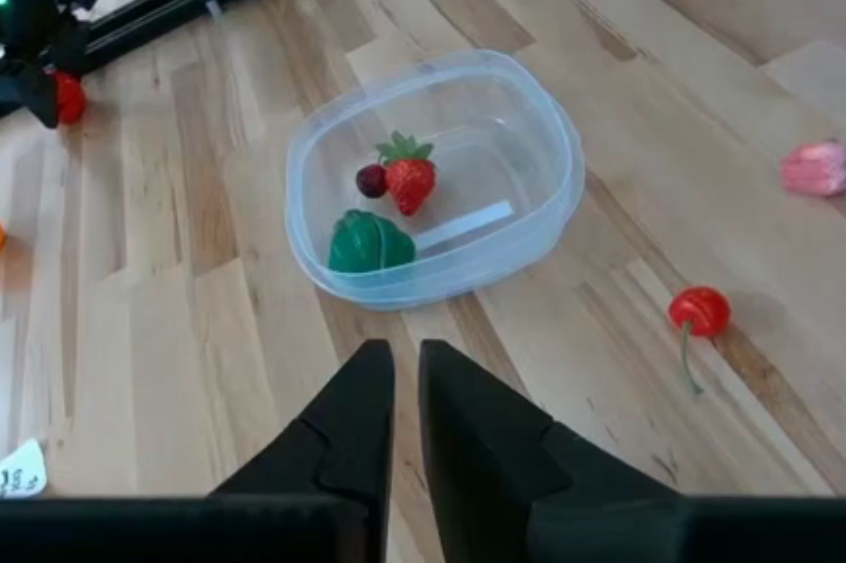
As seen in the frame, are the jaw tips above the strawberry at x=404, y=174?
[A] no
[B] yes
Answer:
[A]
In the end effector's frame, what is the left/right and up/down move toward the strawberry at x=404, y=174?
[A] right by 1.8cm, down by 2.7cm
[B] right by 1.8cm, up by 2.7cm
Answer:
[A]
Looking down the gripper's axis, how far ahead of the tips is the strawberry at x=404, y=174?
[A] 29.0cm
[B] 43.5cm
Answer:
[A]
